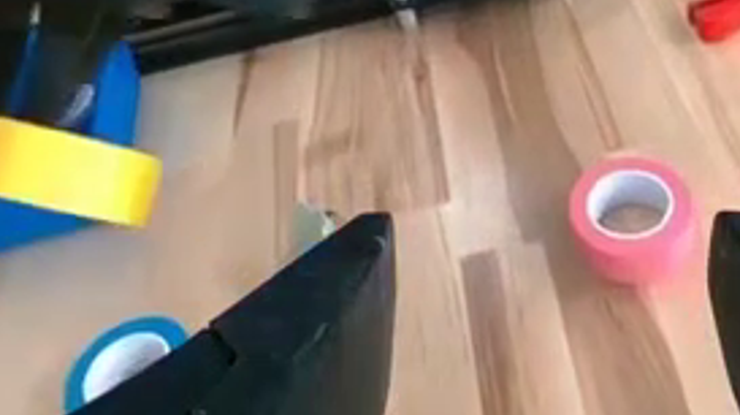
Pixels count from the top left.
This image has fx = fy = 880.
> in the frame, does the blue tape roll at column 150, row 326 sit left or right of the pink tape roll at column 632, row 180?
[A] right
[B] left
[B] left
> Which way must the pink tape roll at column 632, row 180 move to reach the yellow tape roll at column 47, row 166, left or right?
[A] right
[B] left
[B] left
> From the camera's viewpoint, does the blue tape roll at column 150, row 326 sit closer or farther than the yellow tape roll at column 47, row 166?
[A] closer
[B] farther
[B] farther
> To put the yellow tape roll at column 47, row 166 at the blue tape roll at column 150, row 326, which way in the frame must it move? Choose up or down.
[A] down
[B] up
[A] down
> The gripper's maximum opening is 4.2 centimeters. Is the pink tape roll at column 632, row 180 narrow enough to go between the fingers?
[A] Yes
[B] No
[B] No
